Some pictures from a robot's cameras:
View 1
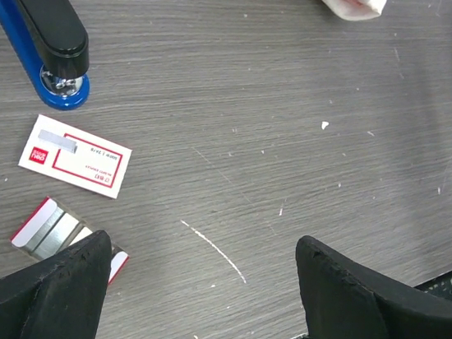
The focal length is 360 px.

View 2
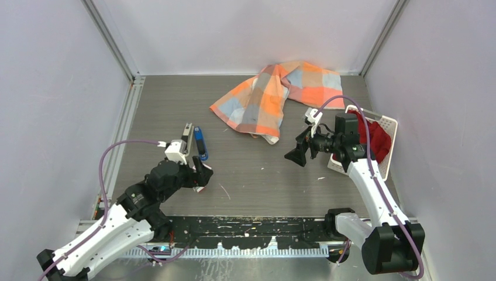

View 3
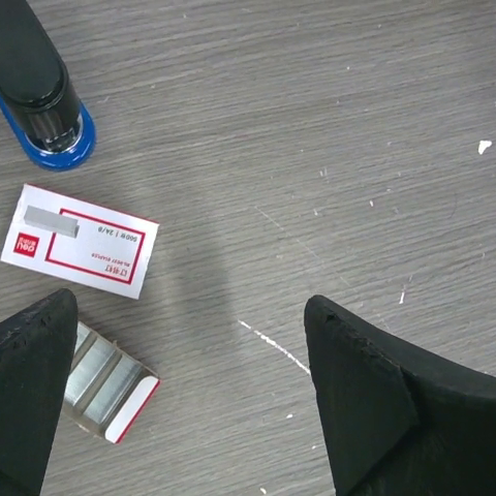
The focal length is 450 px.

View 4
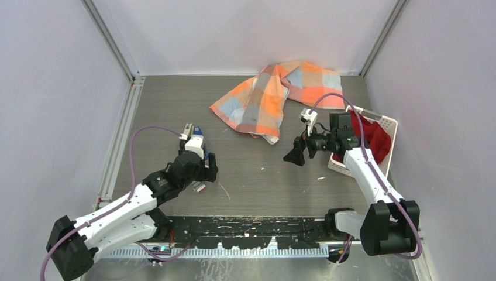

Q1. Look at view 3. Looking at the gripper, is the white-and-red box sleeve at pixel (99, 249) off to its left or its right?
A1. left

